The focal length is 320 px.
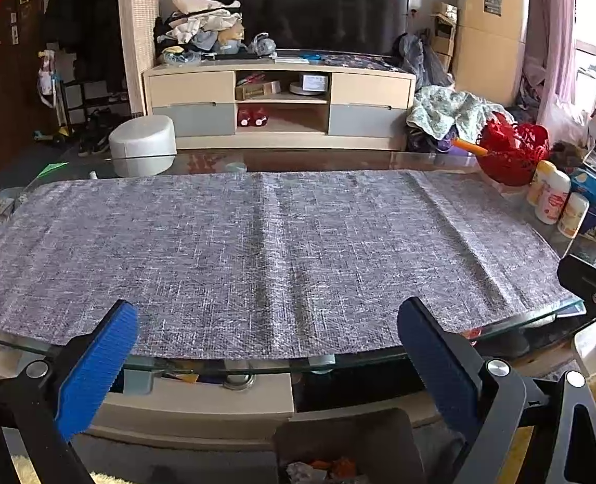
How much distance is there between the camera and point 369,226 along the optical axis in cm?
47.9

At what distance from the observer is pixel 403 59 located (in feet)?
5.468

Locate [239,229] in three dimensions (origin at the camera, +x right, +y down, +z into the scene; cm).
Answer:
(-8.4, -1.8, 45.5)

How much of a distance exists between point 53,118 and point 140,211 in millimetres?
2046

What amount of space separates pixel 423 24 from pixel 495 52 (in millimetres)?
560

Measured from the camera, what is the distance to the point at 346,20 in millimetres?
1602

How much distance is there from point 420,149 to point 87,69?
6.936 feet

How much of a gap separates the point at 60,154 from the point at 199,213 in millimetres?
1792

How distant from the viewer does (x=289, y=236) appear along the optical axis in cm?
44.9

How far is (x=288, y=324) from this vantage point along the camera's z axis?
1.084ft

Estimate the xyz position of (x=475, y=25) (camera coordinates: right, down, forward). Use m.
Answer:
(1.155, -1.296, 1.428)

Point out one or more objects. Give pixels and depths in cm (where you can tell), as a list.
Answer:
- grey cloth [258, 257]: 41.1 cm
- glass table [440, 166]
- red basket [511, 152]: 56.1 cm
- dark bin [344, 474]: 46.9 cm

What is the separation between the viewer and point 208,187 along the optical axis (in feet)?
1.789

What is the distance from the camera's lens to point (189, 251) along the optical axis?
1.352ft

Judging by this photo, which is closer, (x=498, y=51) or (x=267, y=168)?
(x=267, y=168)

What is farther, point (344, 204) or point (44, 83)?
point (44, 83)

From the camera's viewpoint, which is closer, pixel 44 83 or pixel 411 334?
pixel 411 334

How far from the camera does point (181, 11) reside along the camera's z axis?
55.10 inches
